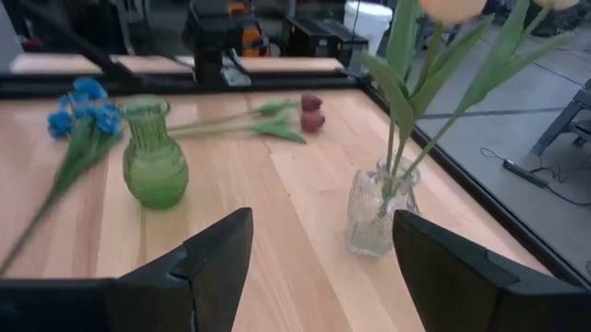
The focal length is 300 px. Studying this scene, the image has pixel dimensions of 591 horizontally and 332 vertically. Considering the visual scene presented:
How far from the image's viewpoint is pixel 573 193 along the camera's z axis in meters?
2.051

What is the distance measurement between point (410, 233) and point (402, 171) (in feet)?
0.760

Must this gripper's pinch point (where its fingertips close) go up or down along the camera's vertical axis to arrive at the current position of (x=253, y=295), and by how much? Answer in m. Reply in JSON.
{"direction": "down", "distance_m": 0.115}

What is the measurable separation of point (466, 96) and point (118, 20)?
8.922ft

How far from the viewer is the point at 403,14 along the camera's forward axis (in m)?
0.250

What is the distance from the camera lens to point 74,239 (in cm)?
32.6

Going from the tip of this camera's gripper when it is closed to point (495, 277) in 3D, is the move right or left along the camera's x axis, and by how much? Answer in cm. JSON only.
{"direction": "right", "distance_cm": 3.0}

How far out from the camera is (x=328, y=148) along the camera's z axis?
532 millimetres

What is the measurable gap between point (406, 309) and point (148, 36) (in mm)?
3145

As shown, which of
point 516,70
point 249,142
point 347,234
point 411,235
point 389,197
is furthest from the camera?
point 249,142

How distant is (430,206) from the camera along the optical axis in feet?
1.502

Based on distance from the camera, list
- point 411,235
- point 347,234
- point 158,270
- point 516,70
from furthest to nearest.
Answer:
point 347,234
point 516,70
point 411,235
point 158,270

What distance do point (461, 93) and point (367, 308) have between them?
11.058 ft

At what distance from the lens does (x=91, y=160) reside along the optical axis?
41.1 cm

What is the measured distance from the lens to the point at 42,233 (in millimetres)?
325

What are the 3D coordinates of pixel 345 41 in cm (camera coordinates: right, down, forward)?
(35.2, -91.1, 214.2)

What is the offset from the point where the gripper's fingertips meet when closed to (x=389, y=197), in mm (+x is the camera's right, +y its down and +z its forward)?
(85, 13, 199)

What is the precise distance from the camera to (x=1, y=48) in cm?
210.7

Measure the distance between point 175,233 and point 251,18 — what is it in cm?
197.8

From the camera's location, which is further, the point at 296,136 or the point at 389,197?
the point at 296,136

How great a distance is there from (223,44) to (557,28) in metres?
7.088

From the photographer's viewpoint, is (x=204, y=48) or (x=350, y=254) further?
(x=204, y=48)

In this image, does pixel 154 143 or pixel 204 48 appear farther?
pixel 204 48

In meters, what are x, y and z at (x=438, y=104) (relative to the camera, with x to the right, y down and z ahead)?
(1.333, -0.594, 2.805)

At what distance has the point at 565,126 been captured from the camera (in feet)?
7.471

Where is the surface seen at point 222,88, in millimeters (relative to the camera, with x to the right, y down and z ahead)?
(-154, -162, 614)

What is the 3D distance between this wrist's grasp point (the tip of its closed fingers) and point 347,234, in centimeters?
27.0
